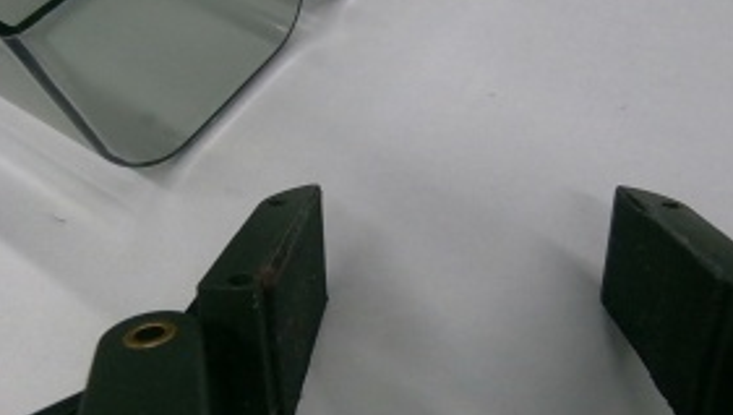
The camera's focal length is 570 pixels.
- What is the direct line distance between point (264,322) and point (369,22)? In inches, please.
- 3.9 inches
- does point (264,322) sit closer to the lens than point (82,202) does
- yes
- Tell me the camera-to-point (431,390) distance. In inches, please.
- 3.8 inches
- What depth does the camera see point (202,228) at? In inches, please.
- 4.6 inches
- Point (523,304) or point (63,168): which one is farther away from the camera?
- point (63,168)
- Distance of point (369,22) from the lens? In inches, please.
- 5.7 inches
